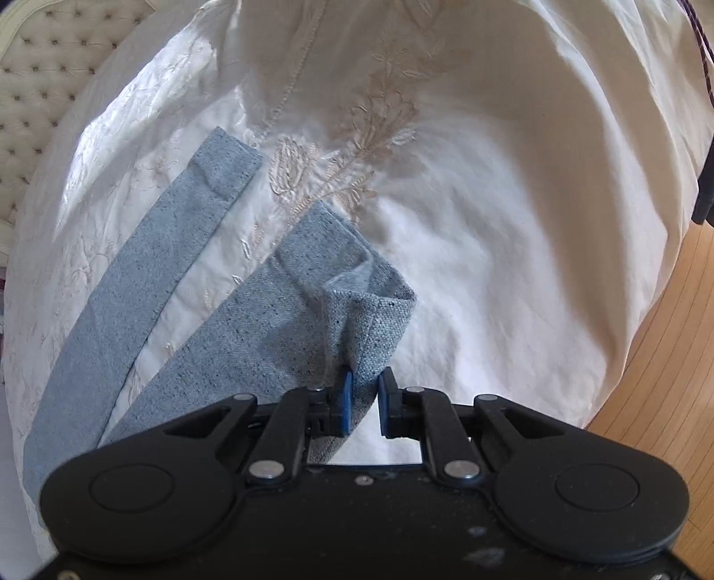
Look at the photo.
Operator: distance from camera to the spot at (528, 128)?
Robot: 16.1 centimetres.
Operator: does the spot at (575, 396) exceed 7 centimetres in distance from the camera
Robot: Yes.
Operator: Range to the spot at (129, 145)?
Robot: 43.3 centimetres.
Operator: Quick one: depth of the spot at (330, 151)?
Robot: 23.7 centimetres.
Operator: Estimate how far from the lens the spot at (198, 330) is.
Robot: 23.6 centimetres.
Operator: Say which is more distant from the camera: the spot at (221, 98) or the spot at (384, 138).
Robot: The spot at (221, 98).
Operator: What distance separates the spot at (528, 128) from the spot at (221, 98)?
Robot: 36.7 centimetres.
